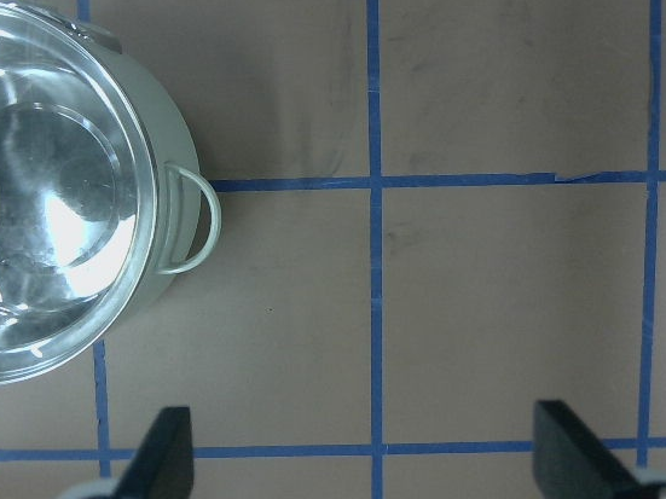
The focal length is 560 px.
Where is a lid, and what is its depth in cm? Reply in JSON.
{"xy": [40, 173], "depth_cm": 41.4}
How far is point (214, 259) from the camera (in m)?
0.48
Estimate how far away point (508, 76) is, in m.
0.47
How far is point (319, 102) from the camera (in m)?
0.47
